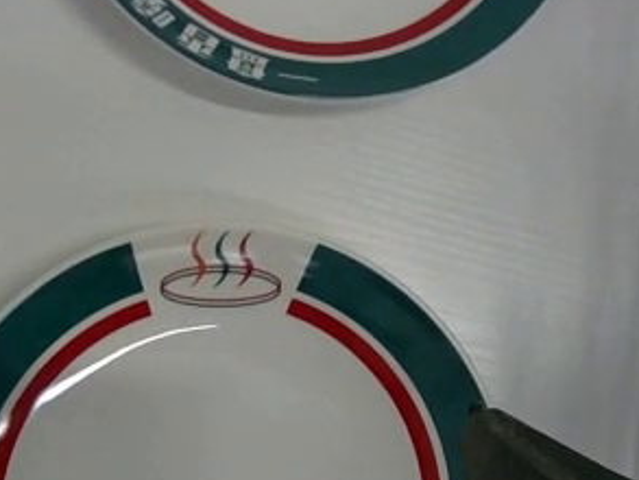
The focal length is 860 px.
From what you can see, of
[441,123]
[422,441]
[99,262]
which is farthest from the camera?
[441,123]

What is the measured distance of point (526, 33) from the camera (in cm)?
33.4

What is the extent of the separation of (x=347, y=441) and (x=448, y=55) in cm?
14.0

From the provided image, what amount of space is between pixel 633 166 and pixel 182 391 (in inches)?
7.44

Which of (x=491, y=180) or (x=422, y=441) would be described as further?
(x=491, y=180)

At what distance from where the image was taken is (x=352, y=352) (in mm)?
299

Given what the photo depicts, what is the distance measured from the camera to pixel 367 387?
300 millimetres

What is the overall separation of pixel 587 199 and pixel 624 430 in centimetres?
8.7

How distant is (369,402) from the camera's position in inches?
11.82

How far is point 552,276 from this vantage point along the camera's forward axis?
1.063 feet

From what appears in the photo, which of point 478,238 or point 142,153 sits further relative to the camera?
point 478,238

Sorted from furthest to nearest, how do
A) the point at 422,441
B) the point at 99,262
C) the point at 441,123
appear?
the point at 441,123
the point at 422,441
the point at 99,262

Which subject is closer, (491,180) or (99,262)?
(99,262)

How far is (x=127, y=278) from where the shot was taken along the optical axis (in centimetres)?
28.4

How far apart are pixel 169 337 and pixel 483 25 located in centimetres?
15.6

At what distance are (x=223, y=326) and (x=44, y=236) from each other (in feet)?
0.22

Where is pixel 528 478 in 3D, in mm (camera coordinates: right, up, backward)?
(29, -33, -119)

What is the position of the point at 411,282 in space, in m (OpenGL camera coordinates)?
(0.032, -0.016, -0.312)

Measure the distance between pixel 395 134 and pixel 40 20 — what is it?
0.13 m

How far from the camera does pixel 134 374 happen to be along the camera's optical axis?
11.21 inches

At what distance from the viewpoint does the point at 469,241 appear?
0.32m

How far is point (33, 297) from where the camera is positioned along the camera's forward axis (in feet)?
0.89

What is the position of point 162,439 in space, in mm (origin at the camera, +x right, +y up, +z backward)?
(-54, -68, -284)
